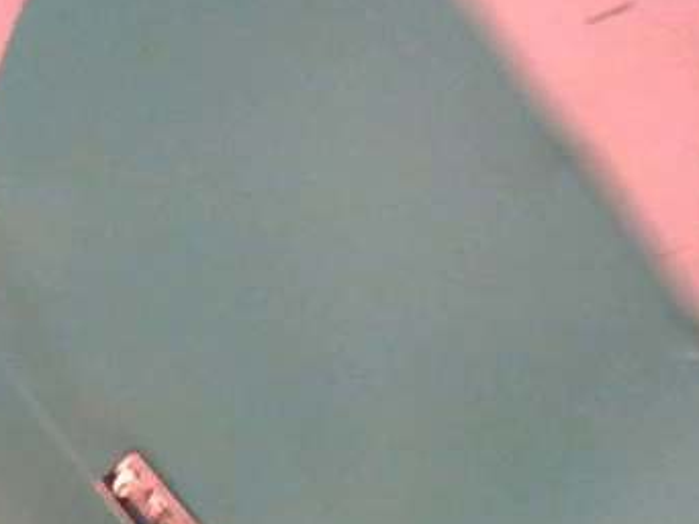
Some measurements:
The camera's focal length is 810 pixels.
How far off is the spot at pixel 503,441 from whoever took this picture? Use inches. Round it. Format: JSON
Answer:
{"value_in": 7}
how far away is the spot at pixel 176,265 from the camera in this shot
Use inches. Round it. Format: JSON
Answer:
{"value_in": 9}
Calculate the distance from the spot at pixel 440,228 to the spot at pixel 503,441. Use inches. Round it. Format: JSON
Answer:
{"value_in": 2}
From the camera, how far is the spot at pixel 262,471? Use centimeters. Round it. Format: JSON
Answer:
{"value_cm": 25}
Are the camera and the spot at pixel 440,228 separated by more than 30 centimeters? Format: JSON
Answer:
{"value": false}
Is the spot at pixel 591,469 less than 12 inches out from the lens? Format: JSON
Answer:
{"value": true}
